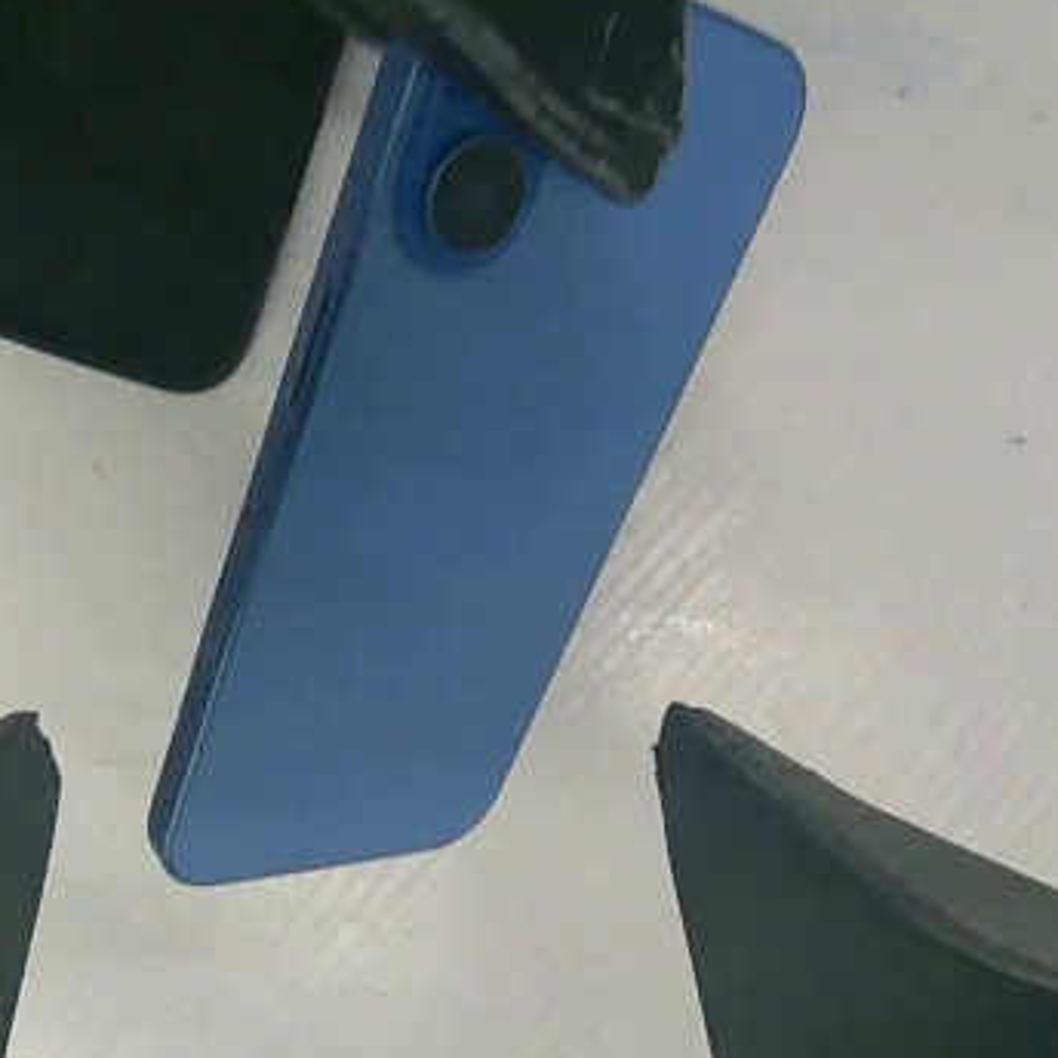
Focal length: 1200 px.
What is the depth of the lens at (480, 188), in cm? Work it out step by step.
Physical span ≈ 1.4 cm
Edges: (451, 248), (502, 146)
Apparent span = √((502 - 451)² + (248 - 146)²) = 114 px
Distance = focal length · physical span / apparent span = 1200 · 1.4 / 114 = 14.7 cm
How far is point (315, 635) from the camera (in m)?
0.17
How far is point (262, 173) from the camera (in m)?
0.25
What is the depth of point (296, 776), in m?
0.19
